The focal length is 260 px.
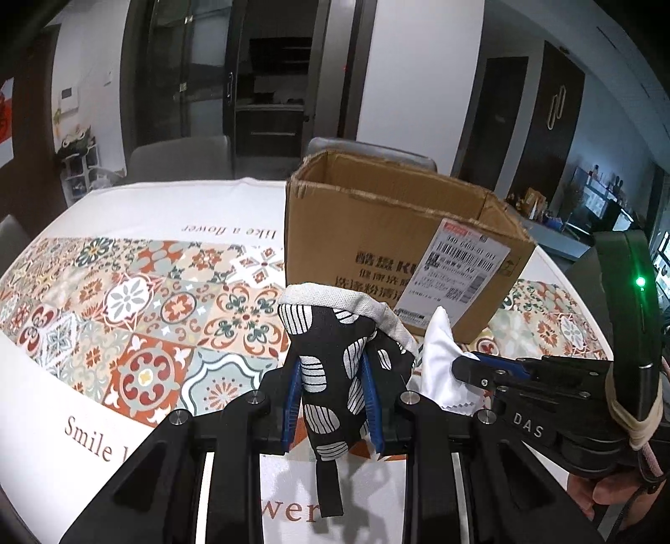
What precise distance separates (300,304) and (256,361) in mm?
167

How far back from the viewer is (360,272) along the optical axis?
23.3 cm

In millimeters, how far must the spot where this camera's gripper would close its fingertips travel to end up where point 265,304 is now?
179

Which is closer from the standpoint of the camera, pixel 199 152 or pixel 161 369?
pixel 161 369

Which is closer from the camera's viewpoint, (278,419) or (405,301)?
(278,419)

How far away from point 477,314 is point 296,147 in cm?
316.7

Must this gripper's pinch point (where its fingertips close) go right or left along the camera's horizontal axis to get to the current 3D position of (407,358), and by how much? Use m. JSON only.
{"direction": "right", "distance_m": 0.038}

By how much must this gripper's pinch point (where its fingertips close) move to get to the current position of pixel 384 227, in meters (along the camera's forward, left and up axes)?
(0.068, -0.042, 0.081)

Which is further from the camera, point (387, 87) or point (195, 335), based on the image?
point (387, 87)

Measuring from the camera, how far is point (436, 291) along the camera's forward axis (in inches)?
9.03

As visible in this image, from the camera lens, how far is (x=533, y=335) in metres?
0.294

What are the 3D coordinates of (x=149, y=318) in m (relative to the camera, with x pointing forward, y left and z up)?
(0.248, 0.216, -0.040)

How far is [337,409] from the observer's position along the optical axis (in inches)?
4.09

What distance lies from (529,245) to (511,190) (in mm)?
2578

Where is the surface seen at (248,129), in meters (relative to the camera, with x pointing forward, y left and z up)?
(2.686, 1.044, 1.954)

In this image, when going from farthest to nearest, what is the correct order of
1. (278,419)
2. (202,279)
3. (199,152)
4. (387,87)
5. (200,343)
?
(387,87)
(199,152)
(202,279)
(200,343)
(278,419)

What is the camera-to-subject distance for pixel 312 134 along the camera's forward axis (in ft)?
4.505

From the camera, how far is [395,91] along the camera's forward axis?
3.279 ft

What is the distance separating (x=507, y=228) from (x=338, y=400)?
0.827ft

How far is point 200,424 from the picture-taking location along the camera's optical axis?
6.5 cm

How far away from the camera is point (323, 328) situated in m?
0.094

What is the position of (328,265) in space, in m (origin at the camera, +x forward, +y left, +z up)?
(0.235, 0.003, 0.017)

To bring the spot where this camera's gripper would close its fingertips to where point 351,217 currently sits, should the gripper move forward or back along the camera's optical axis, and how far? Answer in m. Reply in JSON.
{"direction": "forward", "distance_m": 0.069}

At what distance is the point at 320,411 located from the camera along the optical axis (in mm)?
103

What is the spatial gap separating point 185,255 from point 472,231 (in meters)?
0.368

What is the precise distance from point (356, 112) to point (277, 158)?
2116mm

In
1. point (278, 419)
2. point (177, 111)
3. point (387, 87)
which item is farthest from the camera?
point (177, 111)
